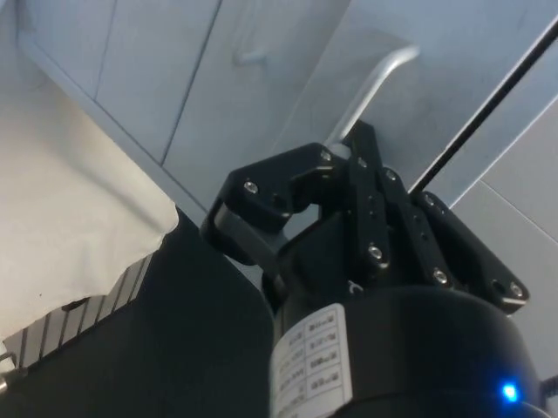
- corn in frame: no
- the spot at pixel (x=290, y=90)-the handle seen at (x=370, y=87) closer to camera: the handle seen at (x=370, y=87)
- depth at the spot at pixel (x=359, y=134): 24cm
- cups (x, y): no cups in view
